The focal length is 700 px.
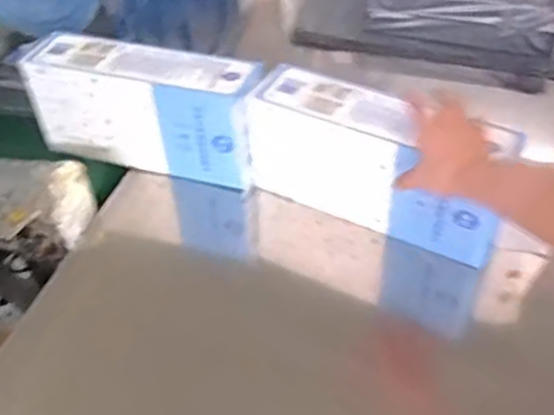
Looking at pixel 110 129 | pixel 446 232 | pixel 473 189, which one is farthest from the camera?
pixel 110 129

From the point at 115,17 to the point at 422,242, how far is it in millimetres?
1216

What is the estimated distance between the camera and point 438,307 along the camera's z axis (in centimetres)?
92.7

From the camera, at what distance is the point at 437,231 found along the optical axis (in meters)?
0.854

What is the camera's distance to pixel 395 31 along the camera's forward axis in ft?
3.874

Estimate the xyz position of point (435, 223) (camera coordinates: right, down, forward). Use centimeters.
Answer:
(19.3, 2.0, 84.9)

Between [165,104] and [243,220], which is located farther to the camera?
[243,220]

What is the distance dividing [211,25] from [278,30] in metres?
0.188

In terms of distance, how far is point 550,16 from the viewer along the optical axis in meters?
1.133

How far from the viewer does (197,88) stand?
0.867m

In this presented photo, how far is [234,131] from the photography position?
0.893 metres

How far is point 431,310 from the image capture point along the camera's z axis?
36.77 inches

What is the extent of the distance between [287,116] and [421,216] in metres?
0.205

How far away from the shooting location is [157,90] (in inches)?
34.70

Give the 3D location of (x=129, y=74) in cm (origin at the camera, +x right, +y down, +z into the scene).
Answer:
(-18.8, -16.9, 88.4)

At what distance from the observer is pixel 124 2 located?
1763mm

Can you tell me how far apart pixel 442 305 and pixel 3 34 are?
1.558 meters

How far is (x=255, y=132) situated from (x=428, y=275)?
0.956ft

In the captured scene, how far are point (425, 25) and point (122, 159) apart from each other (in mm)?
559

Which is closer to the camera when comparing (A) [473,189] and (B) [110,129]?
(A) [473,189]

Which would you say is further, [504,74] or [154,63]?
[504,74]

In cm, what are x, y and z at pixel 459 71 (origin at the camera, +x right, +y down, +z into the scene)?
(31.2, -23.2, 118.4)

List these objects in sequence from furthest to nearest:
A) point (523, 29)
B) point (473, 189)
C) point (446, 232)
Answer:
point (523, 29)
point (446, 232)
point (473, 189)
